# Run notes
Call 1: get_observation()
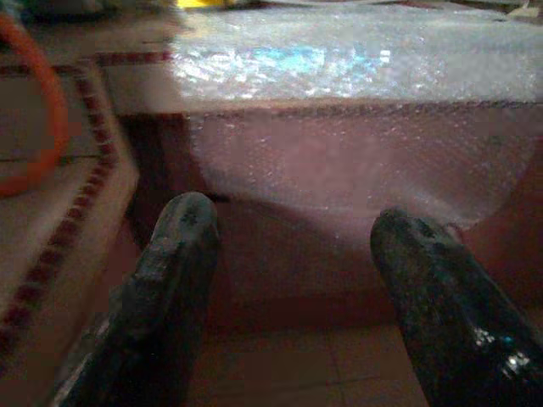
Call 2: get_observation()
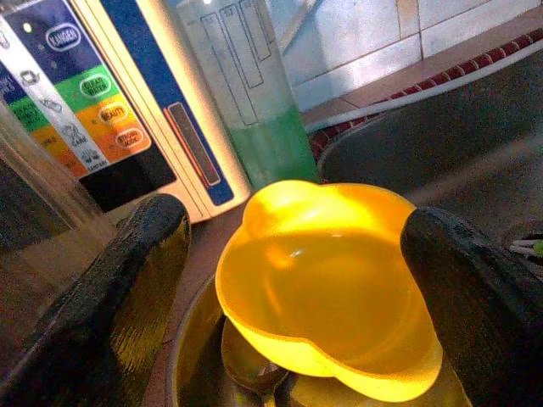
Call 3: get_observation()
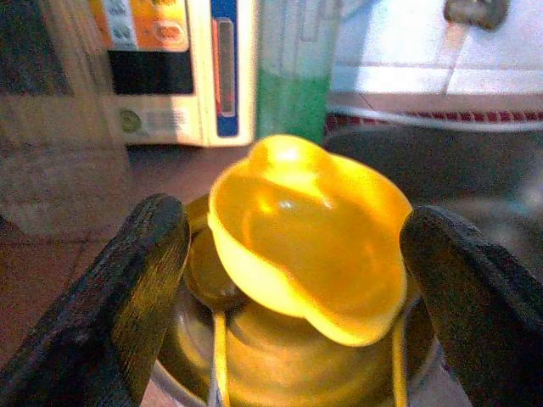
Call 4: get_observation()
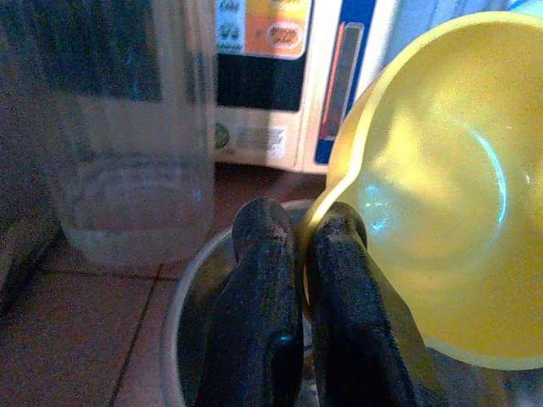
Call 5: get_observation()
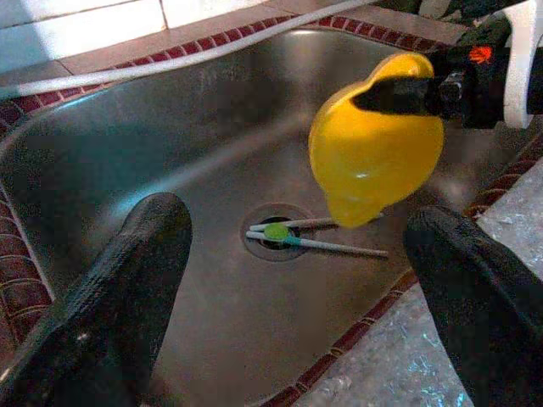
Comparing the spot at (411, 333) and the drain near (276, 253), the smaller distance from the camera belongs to the spot at (411, 333).
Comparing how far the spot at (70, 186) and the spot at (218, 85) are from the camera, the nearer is the spot at (70, 186).
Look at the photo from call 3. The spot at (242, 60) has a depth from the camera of 254 millimetres.
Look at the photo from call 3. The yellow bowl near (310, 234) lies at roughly 227 millimetres from the camera.
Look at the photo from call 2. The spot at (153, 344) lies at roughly 76 millimetres from the camera.
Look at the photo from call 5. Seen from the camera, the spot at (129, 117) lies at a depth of 355 millimetres.
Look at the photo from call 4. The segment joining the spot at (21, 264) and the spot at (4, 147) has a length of 58 millimetres.
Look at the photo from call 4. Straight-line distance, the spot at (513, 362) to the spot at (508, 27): 103 millimetres.
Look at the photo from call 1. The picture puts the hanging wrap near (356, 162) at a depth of 500 millimetres.
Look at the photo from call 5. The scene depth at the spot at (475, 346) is 71 millimetres.
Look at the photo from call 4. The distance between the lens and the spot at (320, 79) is 207 millimetres.
